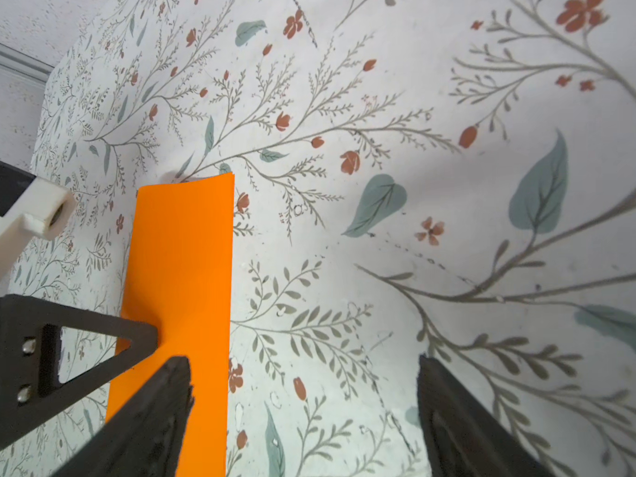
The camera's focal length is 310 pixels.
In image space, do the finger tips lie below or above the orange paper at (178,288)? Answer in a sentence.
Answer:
The finger tips appear below the orange paper at (178,288) in the frame.
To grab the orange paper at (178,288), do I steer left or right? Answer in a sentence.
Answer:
To line up with the orange paper at (178,288), the gripper must shift left.
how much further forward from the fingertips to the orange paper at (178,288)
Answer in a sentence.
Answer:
The approach-axis offset between the TCP and the orange paper at (178,288) is 4.3 in.
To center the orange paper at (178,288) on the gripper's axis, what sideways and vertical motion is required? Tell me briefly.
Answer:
Shift 3.4 in left and 2.5 in down.
